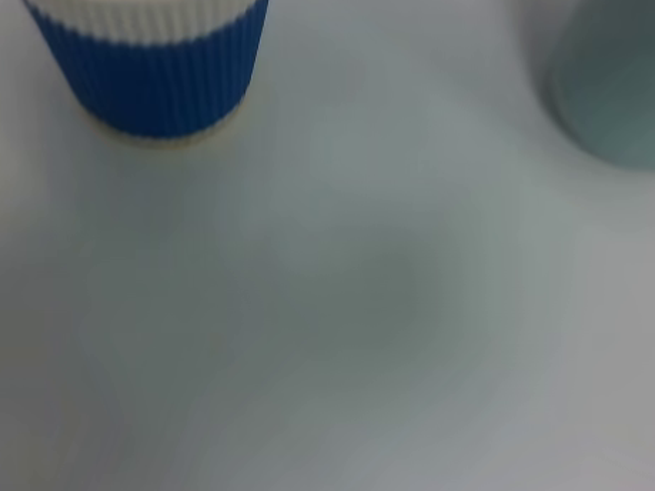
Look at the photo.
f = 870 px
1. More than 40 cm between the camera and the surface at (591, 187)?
no
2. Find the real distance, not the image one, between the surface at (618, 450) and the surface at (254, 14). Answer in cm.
15 cm
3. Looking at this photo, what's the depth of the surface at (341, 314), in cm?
26 cm
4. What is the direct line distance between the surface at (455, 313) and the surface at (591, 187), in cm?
7 cm
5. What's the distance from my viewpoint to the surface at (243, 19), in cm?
22 cm
